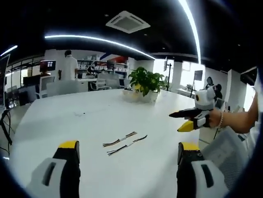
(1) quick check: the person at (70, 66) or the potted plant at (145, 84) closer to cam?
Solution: The potted plant
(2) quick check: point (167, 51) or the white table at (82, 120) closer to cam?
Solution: The white table at (82, 120)
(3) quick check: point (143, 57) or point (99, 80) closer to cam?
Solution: Point (99, 80)
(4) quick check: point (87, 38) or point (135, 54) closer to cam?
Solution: Point (87, 38)
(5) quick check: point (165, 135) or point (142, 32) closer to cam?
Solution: Point (165, 135)
